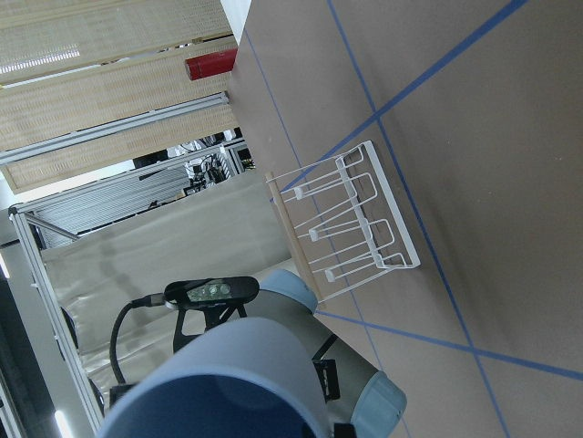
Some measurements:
Taking 76 cm as the threshold, is the spot at (89, 103) beyond it from the camera? True or false?
Answer: True
The spot at (510, 151) closer than 80 cm to the lens? True or false?
Answer: True
Tell me how far into the scene the spot at (244, 230) sits, measured from the camera. Reply in plain English.
Answer: It's roughly 191 cm from the lens.
Measure the straight-line distance from the spot at (510, 151) to the spot at (190, 72). Reply in plain English.
Answer: Straight line: 104 cm.
Distance, the spot at (12, 127) to the spot at (249, 131)? Reply in plain English.
Answer: 96 cm
Distance from the spot at (437, 328) to the spot at (89, 103)? Reply in plain English.
Answer: They're about 156 cm apart.
